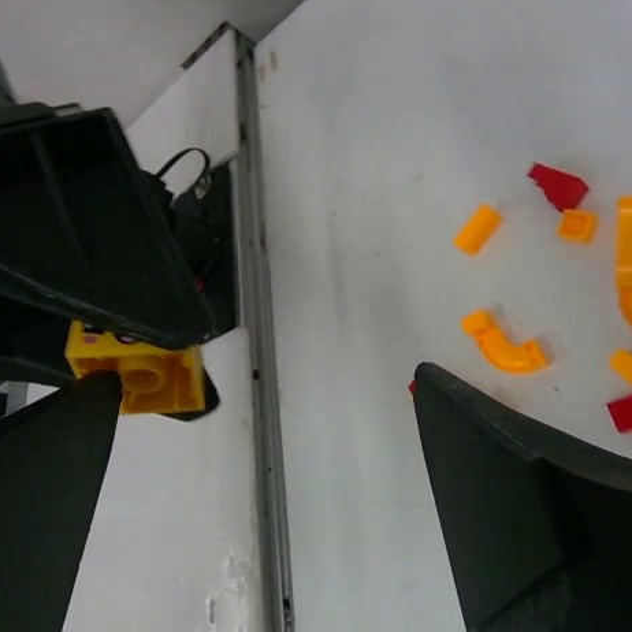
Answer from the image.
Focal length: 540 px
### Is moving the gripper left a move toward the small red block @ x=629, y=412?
no

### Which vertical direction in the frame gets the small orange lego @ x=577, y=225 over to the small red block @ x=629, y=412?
down

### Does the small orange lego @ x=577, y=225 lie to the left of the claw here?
no

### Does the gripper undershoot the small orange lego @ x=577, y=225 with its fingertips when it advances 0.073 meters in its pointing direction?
yes

